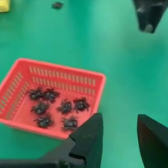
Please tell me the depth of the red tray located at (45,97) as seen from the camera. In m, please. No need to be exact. 0.35
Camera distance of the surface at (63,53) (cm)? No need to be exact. 42
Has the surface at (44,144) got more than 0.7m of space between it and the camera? No.
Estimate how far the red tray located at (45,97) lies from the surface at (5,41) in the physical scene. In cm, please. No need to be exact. 20
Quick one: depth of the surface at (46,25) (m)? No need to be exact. 0.48
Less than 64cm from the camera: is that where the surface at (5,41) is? Yes.
